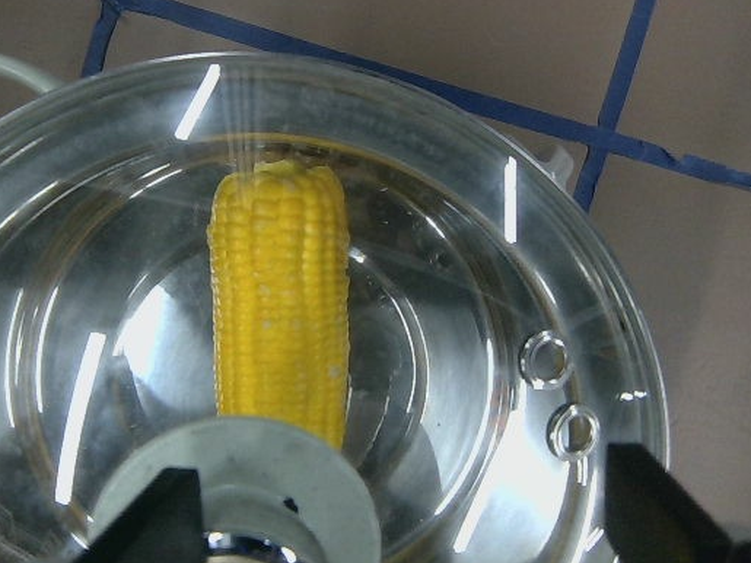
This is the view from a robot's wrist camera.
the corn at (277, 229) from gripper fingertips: 9.1 centimeters.
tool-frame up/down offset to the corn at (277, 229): Up 4.6 centimeters.
